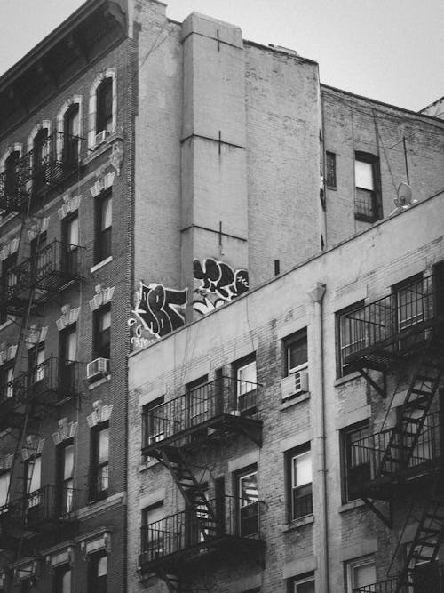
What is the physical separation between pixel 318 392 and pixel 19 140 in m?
22.1

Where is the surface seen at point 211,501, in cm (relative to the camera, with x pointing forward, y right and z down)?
(4006, -27, 539)

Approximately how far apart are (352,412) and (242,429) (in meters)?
3.88

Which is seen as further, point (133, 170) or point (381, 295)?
point (133, 170)

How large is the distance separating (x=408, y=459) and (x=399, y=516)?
1.65 meters

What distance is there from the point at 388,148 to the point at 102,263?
12327 mm

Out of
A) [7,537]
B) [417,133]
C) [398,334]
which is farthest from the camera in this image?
[417,133]

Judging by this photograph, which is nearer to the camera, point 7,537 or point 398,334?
point 398,334

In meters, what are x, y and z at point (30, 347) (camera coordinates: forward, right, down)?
(51.09, -6.41, 1.70)

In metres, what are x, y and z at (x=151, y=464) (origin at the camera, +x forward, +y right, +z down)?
(42.81, -1.98, 4.71)

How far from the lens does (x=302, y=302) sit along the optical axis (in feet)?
128

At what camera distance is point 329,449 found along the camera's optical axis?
36.6 metres

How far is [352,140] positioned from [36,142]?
36.9 ft

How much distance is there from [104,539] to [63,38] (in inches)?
699

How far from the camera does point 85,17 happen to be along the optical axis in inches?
1998

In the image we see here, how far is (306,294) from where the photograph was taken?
3878 centimetres

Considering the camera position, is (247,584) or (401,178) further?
(401,178)

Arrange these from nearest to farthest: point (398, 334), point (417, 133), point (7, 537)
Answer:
point (398, 334) < point (7, 537) < point (417, 133)

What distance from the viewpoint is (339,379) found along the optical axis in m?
36.9

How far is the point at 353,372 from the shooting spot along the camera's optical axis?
36.5m

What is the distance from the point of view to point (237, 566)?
38.4 meters

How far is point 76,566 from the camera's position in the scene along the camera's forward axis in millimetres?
44969

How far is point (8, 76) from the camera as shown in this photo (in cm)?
5453
